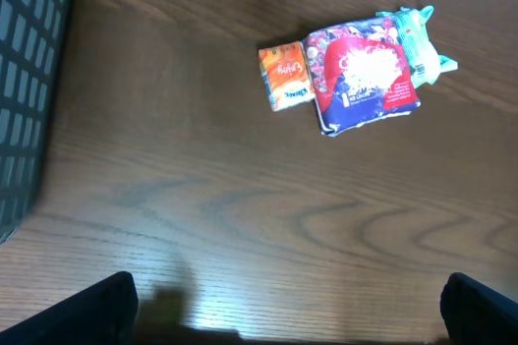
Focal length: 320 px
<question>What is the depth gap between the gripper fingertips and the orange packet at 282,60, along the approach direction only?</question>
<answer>Something like 338 millimeters.</answer>
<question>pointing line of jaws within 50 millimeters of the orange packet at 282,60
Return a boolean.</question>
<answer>True</answer>
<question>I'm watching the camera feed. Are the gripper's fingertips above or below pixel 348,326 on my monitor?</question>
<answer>The gripper's fingertips appear above pixel 348,326 in the camera image.</answer>
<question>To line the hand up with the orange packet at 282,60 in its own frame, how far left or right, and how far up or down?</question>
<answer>Move 7 millimeters left and 30 millimeters up.</answer>
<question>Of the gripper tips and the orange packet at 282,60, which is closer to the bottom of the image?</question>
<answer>The gripper tips are closer to the bottom edge than the orange packet at 282,60.</answer>
